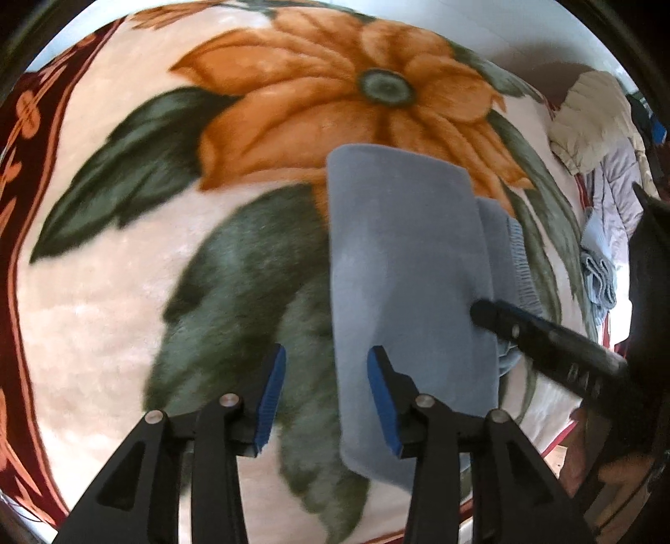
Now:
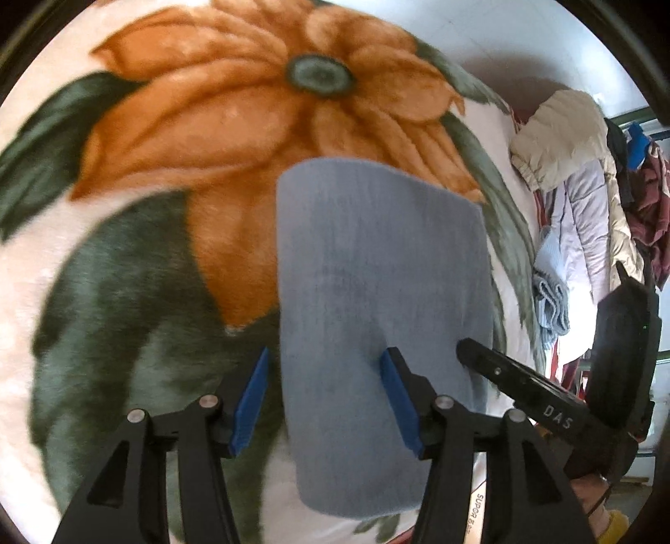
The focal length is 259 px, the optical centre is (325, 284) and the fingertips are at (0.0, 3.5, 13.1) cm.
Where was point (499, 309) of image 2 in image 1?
[553, 280]
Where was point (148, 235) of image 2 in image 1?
[287, 217]
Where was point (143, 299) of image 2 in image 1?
[290, 266]
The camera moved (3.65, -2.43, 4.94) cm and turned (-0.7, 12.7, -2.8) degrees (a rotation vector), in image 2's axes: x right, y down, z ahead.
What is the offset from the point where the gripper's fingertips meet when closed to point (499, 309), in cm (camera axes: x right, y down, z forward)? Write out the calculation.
In image 1: (553, 280)
Lens distortion: too large to triangulate
Depth by eye ≈ 23.9 cm
Right of the camera ≈ 19.4 cm
Down from the camera ≈ 2.8 cm
Offset = (right, down, depth) − fingertips = (19.4, 2.8, 23.9) − (0.0, 3.5, 13.1) = (19.4, -0.7, 10.8) cm
If I closed now, would that point be between the fingertips? no
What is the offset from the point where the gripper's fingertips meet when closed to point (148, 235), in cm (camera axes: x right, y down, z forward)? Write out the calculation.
In image 1: (287, 217)
Lens distortion: too large to triangulate
Depth by eye ≈ 11.9 cm
Right of the camera ≈ -10.0 cm
Down from the camera ≈ -2.8 cm
Offset = (right, down, depth) − fingertips = (-10.0, -2.8, 11.9) − (0.0, 3.5, 13.1) = (-10.0, -6.3, -1.2) cm
If I closed now, would that point be between the fingertips? no
